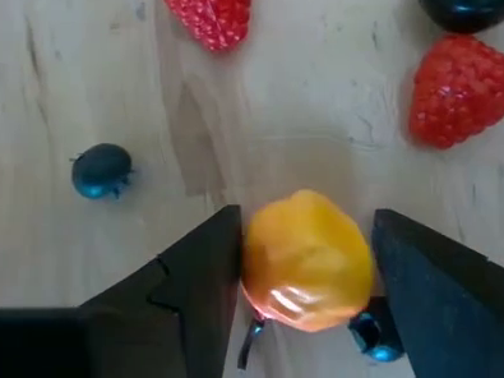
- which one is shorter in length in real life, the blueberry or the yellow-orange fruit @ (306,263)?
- the blueberry
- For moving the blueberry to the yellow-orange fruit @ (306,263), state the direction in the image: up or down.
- down
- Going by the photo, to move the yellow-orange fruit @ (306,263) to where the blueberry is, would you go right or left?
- left
